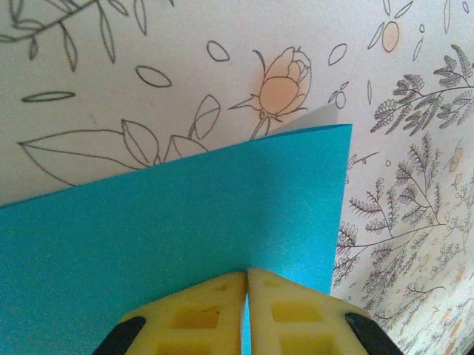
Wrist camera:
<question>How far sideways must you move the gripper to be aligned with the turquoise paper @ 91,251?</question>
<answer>3.4 cm left to line up with the turquoise paper @ 91,251.</answer>
